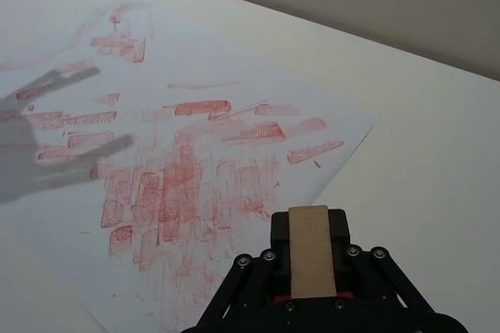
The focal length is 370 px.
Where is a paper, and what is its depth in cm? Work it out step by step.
Position in the image: (156, 143)
Opposite edges: (40, 249), (235, 48)
Size in pixels = √((235 - 40)² + (249 - 48)²) = 280 px
Real size ≈ 20.8 cm
Distance from the camera = focal length × real size / size in pixels = 370 × 20.8 / 280 = 27.5 cm
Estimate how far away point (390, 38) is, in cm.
34.0
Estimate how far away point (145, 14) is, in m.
0.365
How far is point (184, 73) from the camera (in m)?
0.315
